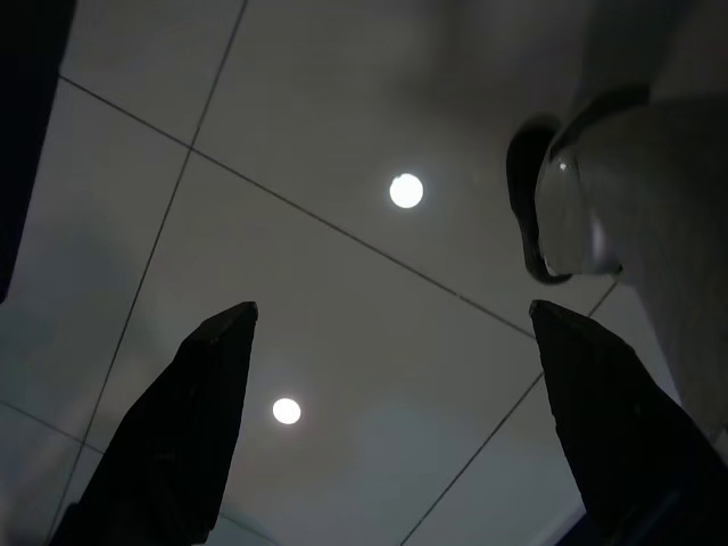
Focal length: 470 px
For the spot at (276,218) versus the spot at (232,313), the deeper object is the spot at (276,218).
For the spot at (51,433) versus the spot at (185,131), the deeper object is the spot at (51,433).
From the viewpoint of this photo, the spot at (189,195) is 62 cm away.
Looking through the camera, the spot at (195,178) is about 62 cm away.
